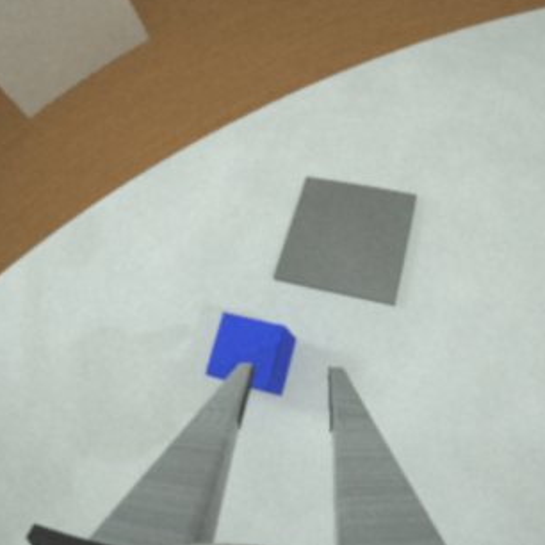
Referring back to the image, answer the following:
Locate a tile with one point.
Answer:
(348, 239)

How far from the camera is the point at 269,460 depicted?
0.798ft

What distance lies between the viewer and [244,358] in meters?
0.232

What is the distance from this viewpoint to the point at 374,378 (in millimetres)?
247

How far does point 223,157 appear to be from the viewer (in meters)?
0.343

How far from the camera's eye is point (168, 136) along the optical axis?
48.36 inches

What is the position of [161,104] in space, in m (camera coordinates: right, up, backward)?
(-0.401, 0.588, -1.304)

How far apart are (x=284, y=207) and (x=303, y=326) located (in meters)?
0.096

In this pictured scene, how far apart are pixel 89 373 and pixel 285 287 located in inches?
6.85

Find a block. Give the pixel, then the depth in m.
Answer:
(253, 348), 0.233 m

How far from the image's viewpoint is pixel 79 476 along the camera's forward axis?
26.9 centimetres

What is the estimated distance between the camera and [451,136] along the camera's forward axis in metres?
0.299

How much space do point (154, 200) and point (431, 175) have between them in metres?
0.235

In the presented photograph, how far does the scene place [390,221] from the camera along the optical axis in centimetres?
27.7

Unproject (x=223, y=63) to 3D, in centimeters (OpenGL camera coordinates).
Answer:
(-19.1, 74.8, -131.3)
